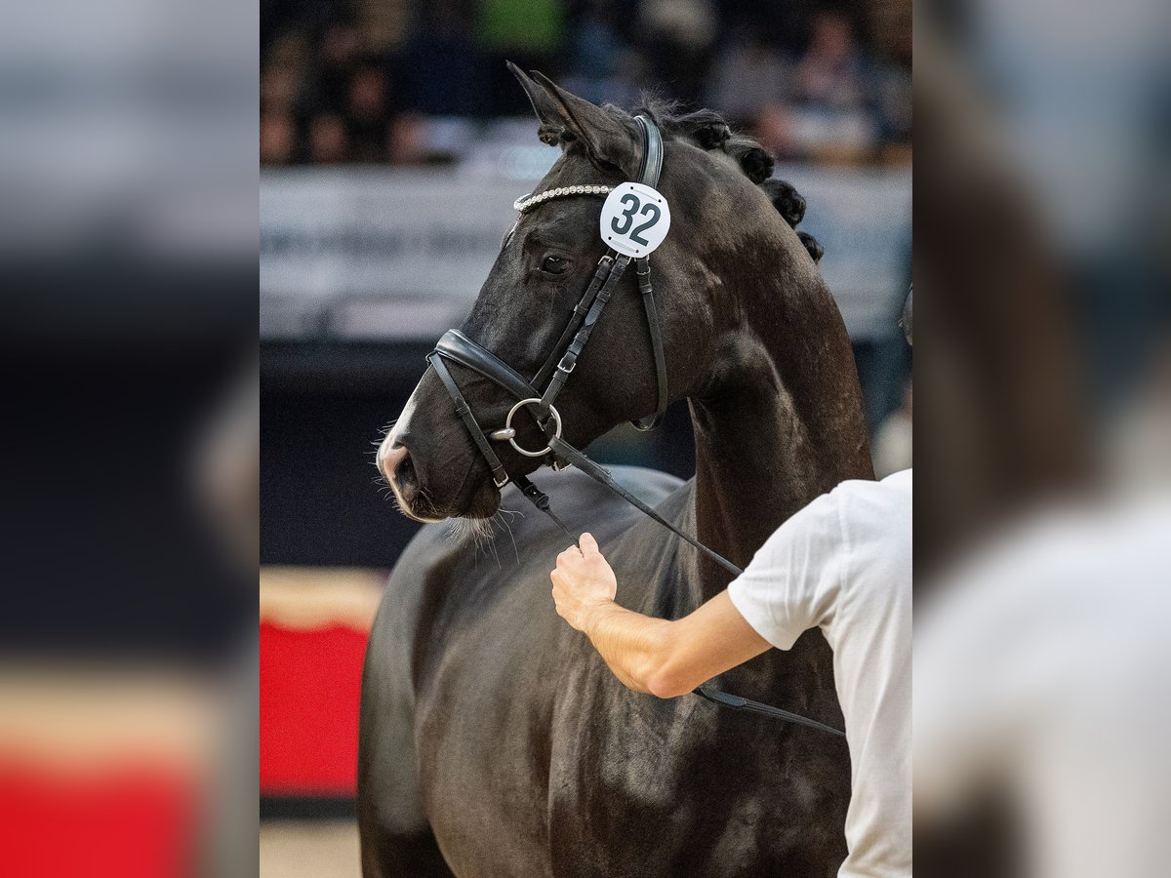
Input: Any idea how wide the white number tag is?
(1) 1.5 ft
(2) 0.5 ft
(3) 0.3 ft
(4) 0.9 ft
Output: 3
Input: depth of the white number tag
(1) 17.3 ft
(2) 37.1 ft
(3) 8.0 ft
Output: 3
